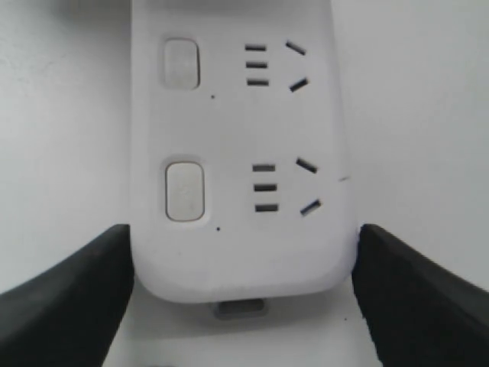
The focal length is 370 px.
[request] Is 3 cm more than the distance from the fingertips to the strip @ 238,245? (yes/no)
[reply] Yes
